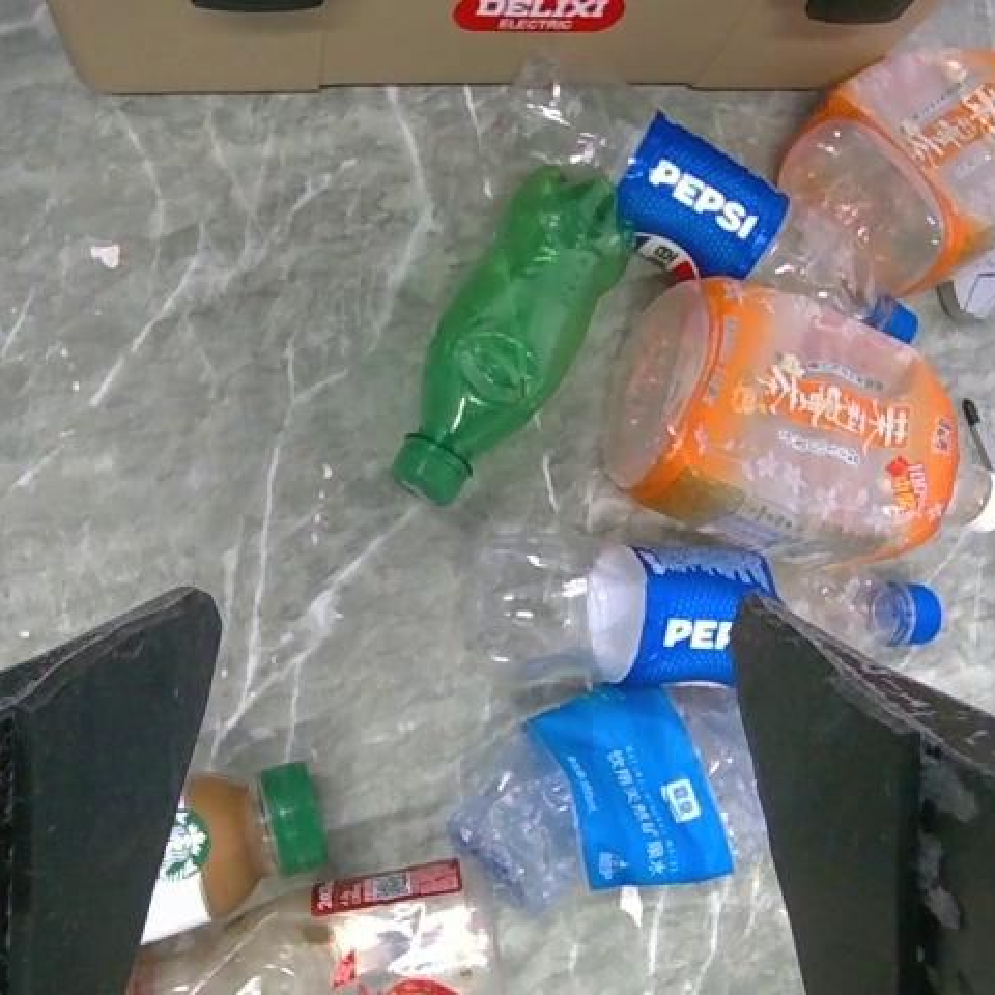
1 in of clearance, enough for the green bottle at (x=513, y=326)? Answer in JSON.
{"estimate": false}
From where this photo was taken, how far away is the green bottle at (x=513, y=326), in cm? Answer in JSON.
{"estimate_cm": 37.5}
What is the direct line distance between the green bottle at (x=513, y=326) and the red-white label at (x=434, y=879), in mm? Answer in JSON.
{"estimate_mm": 220}
